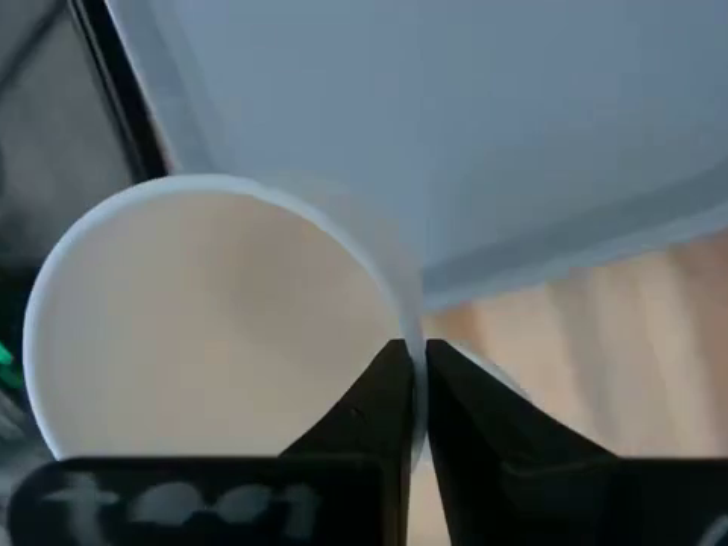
Depth reading at the surface at x=487, y=413?
Answer: Around 7.0 cm.
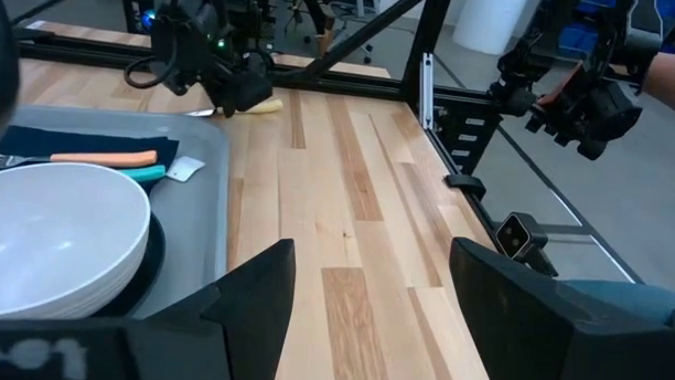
Depth reading at the surface at x=351, y=294?
Answer: Around 35.5 cm.
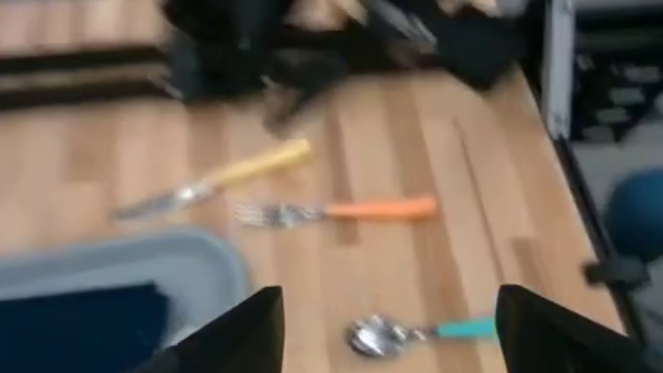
Depth reading at the surface at x=486, y=308?
Answer: Around 43.5 cm.
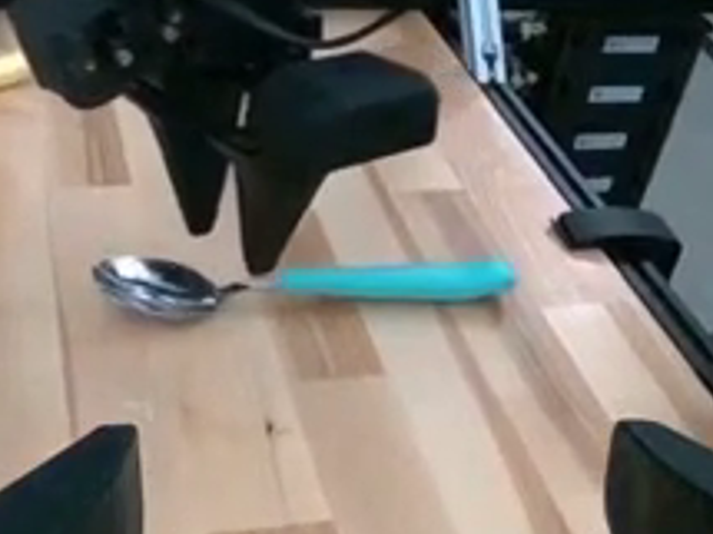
Depth reading at the surface at x=502, y=213?
Answer: Around 57.0 cm.
